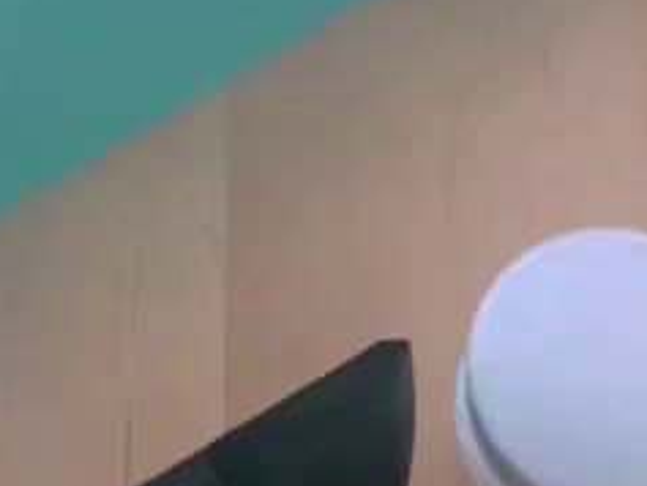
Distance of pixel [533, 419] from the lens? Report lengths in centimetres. 9.9 centimetres
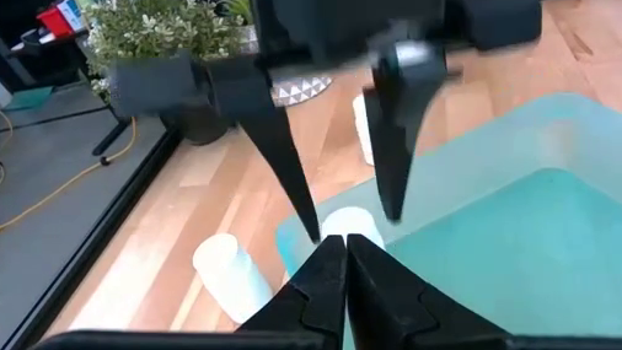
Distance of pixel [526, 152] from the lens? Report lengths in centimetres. 33.2 centimetres
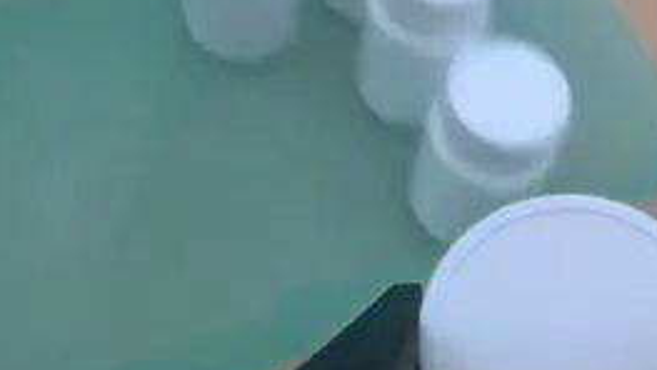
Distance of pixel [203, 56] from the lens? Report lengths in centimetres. 31.3 centimetres
